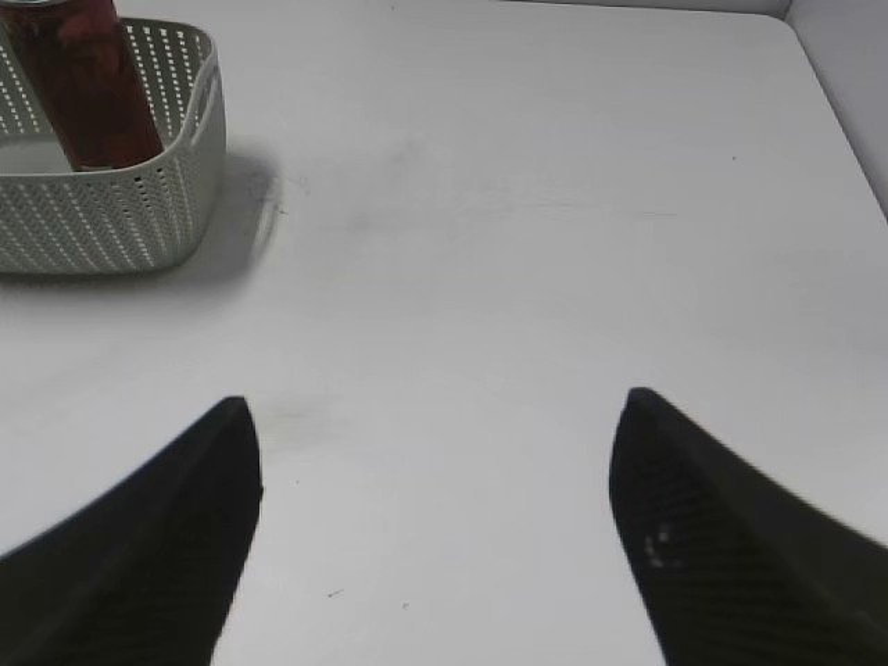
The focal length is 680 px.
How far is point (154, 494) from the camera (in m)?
0.085
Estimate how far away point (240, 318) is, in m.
0.390
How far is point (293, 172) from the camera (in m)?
0.472
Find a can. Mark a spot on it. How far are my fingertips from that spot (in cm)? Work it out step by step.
Where the fingertips would meet: at (440, 450), depth ≈ 12.1 cm
Can: at (90, 83), depth ≈ 34.5 cm
Ahead = object depth - fingertip depth = 34.5 - 12.1 = 22.4 cm
Right of the fingertips ≈ -17.8 cm
Down from the fingertips ≈ -13.8 cm
Straight-line distance = √(ahead² + right² + down²) = √(22.4² + (-17.8)² + (-13.8)²) = 31.8 cm
